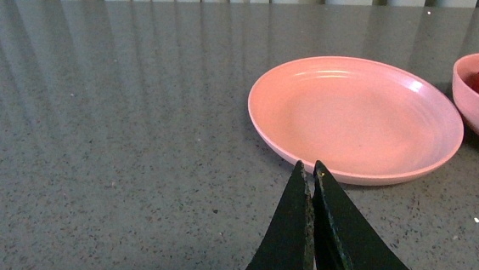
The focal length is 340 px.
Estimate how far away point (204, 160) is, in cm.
28.4
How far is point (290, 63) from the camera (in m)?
0.384
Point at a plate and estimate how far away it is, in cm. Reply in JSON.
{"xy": [356, 119], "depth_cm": 33.1}
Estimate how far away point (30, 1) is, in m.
0.667
